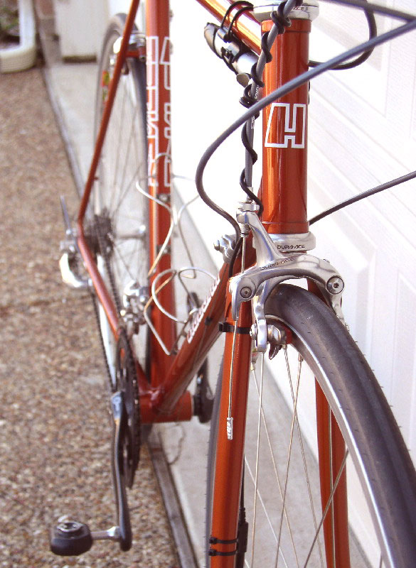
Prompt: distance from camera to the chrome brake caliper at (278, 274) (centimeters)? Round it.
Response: About 83 cm

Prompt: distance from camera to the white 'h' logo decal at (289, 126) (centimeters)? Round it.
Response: About 84 cm

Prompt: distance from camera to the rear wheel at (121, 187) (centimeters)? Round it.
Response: About 164 cm

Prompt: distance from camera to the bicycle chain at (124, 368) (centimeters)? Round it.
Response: About 133 cm

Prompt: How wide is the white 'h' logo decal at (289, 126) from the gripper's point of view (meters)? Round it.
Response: About 0.03 m

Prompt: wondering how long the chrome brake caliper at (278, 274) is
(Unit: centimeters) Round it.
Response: About 11 cm

